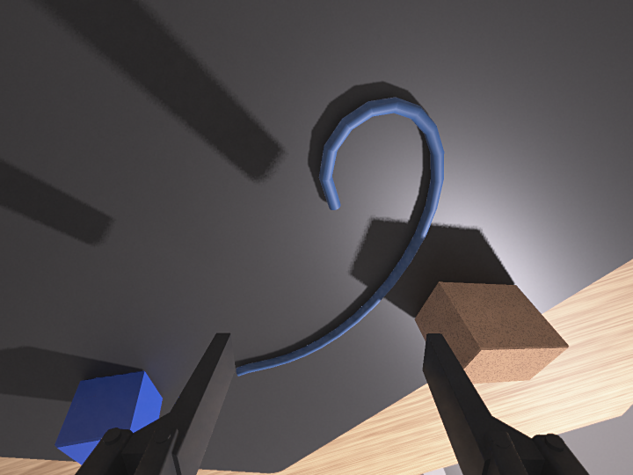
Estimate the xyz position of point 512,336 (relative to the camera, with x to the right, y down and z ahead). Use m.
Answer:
(0.109, 0.055, 0.180)

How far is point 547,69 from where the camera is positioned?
0.426 feet

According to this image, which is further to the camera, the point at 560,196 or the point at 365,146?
the point at 560,196

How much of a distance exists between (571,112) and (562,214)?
65mm

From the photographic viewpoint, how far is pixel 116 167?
125 millimetres

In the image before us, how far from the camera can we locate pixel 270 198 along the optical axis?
145mm

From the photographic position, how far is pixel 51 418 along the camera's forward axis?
22.7 centimetres

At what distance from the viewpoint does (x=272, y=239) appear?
0.526ft

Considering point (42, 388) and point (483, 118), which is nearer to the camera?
point (483, 118)

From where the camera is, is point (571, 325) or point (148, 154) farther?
point (571, 325)

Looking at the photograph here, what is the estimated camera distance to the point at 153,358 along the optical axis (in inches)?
8.04

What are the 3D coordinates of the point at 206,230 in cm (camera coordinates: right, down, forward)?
(-5.2, -0.3, 15.0)

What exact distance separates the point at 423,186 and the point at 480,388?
0.274m

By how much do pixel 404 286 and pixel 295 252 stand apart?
0.078m

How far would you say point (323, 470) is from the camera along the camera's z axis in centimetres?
41.1

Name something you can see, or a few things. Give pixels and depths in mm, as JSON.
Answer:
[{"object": "cube", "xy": [107, 411], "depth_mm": 190}, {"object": "box", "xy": [491, 331], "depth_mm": 180}]

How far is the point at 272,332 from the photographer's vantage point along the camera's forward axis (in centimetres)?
20.8
